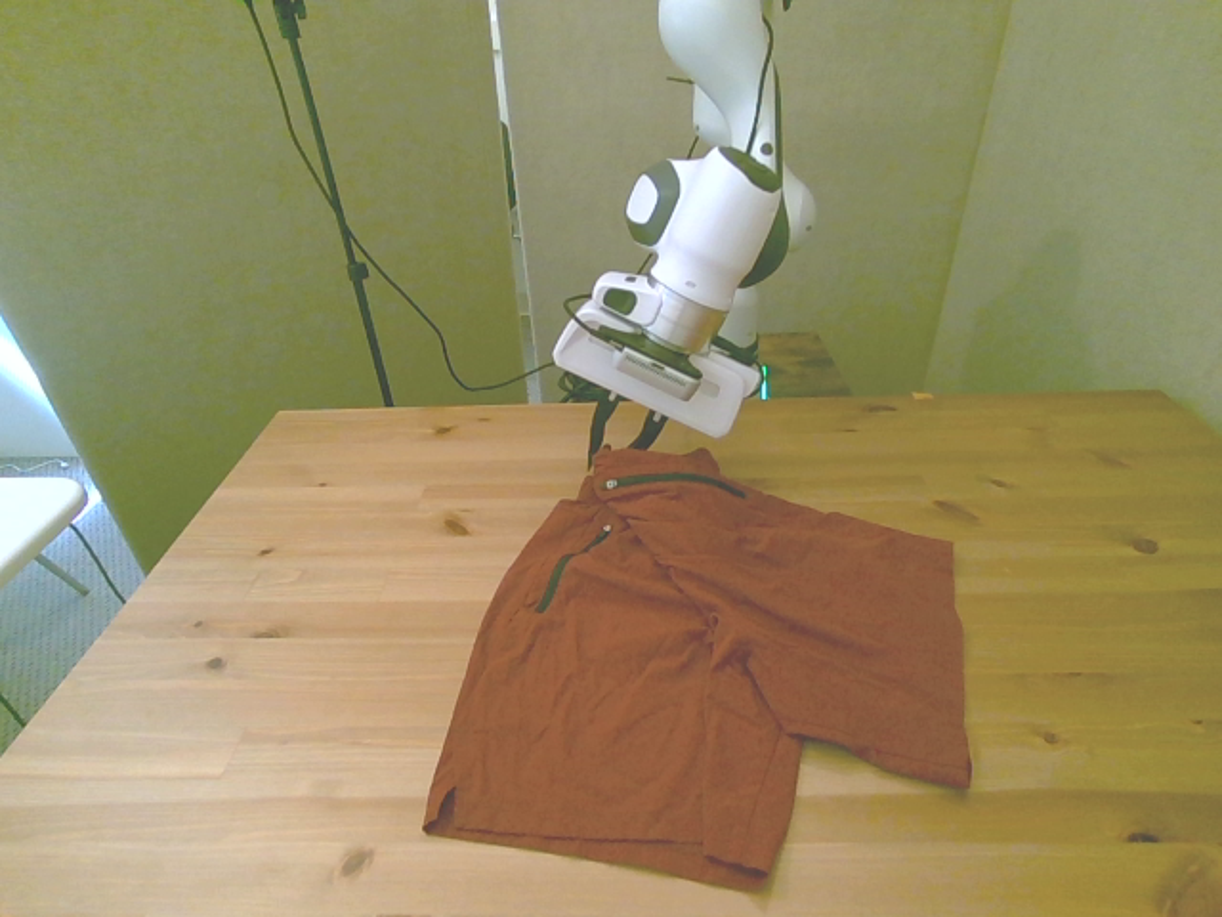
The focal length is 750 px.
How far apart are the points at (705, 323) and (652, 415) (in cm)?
12.0
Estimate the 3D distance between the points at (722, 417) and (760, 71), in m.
0.372
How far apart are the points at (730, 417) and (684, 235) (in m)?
0.190
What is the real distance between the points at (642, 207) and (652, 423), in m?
0.217
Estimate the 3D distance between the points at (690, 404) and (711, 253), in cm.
15.8
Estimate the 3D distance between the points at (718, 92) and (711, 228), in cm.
25.2
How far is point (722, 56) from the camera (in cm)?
78.4
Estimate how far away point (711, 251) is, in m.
0.677
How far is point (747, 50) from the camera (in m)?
0.781
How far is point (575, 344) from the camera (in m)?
0.757
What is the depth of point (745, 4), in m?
0.768
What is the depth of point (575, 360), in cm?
76.4
